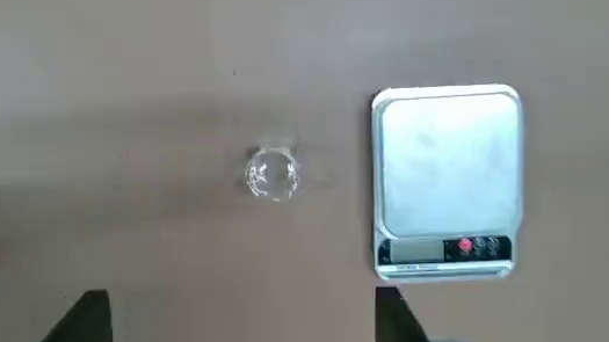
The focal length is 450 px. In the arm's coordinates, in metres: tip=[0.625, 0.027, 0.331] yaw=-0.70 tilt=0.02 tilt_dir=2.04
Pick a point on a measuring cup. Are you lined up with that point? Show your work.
Measuring cup: pixel (273, 174)
Spot straight below the gripper: (270, 152)
Offset right in the picture ≈ 0.002 m
Offset up in the picture ≈ -0.024 m
Picture right, in the arm's axes = (cos(yaw), sin(yaw)) = (cos(-0.70), sin(-0.70)) = (0.765, -0.644)
Picture up, in the arm's axes = (-sin(yaw), cos(yaw)) = (0.644, 0.765)
Move = offset right * picture right + offset up * picture up = 0.002 * (0.765, -0.644) + (-0.024) * (0.644, 0.765) = (-0.014, -0.020) m
Goal = tip + move = (0.625, 0.027) + (-0.014, -0.020) = (0.611, 0.007) m
Distance to move = sqrt((-0.014)^2 + (-0.020)^2) = 0.024 m
Lined up (within 0.02 m)? 0.024 >= 0.02, so no
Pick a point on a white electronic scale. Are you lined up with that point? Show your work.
White electronic scale: pixel (447, 181)
Spot straight below the gripper: (270, 152)
Offset right in the picture ≈ 0.175 m
Offset up in the picture ≈ -0.025 m
Picture right, in the arm's axes = (cos(yaw), sin(yaw)) = (cos(-0.70), sin(-0.70)) = (0.765, -0.644)
Picture up, in the arm's axes = (-sin(yaw), cos(yaw)) = (0.644, 0.765)
Move = offset right * picture right + offset up * picture up = 0.175 * (0.765, -0.644) + (-0.025) * (0.644, 0.765) = (0.118, -0.132) m
Goal = tip + move = (0.625, 0.027) + (0.118, -0.132) = (0.743, -0.105) m
Distance to move = sqrt(0.118^2 + (-0.132)^2) = 0.177 m
Lined up (within 0.02 m)? 0.177 >= 0.02, so no
